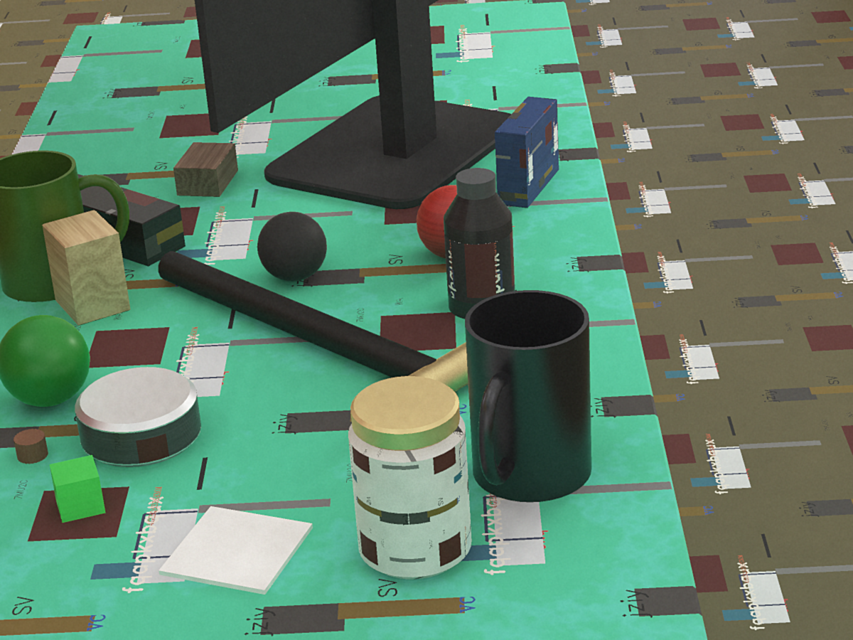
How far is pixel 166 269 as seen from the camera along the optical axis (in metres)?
1.465

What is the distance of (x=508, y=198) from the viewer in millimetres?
1572

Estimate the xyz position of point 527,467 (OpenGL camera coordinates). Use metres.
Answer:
(0.065, -0.095, -1.160)

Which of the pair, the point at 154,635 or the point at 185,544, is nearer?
the point at 154,635

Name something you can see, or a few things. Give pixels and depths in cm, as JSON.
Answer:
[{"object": "mug", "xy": [38, 210], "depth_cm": 142.9}]

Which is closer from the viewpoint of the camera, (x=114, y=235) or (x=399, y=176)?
(x=114, y=235)

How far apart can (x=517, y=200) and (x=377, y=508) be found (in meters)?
0.544

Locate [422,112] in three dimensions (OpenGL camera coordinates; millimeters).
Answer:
(-4, 192, -1663)

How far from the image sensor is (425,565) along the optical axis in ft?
3.596

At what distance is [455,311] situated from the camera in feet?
4.600

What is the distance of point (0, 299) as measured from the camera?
58.07 inches

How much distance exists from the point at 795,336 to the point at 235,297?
136.4 cm

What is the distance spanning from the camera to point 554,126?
1606 mm

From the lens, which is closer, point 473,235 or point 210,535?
point 210,535

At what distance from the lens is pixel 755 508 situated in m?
2.222

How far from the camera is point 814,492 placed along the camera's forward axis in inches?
88.37

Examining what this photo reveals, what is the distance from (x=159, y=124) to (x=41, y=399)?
0.562 meters
